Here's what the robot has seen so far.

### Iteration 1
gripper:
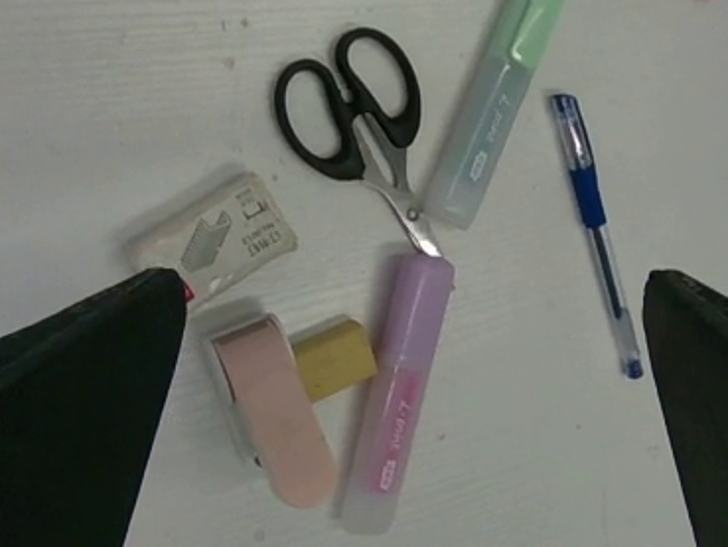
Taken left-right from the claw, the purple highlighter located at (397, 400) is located 0.012 metres to the left.

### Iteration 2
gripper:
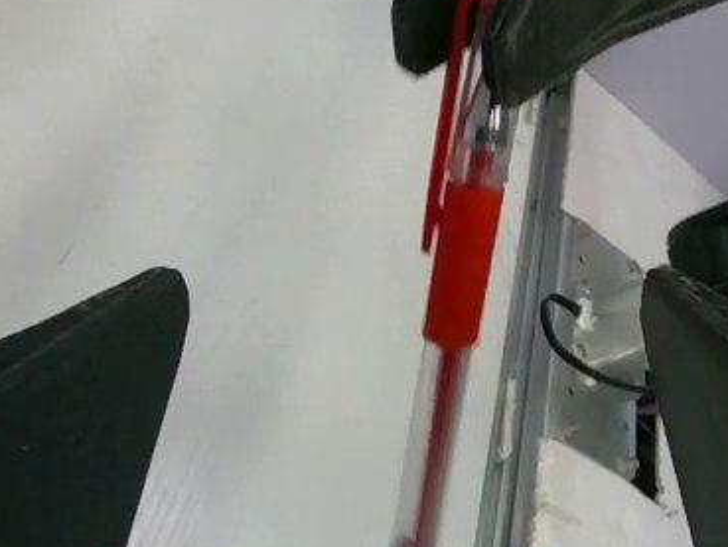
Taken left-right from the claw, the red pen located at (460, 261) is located 0.009 metres to the right.

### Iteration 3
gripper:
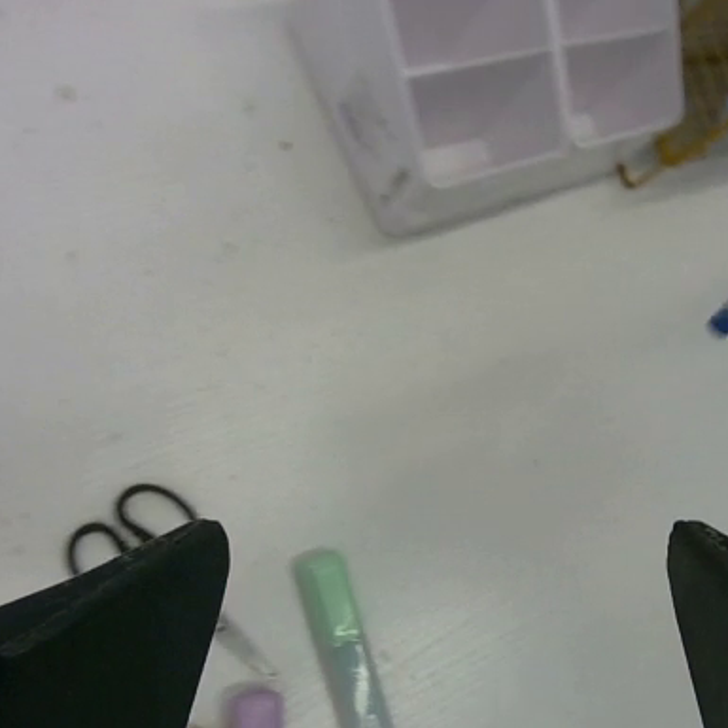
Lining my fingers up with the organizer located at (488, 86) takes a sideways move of 0.014 metres to the right.
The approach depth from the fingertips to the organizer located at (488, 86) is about 0.321 metres.
